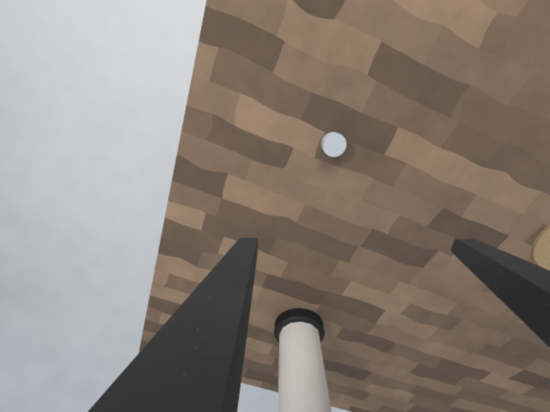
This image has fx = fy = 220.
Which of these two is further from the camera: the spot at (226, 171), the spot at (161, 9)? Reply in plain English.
The spot at (161, 9) is more distant.
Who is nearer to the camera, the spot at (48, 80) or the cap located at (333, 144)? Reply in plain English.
The cap located at (333, 144).
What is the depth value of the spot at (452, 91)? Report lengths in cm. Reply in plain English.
It's roughly 24.5 cm from the lens.
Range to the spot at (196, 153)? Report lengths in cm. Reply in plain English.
The spot at (196, 153) sits about 28.4 cm away.
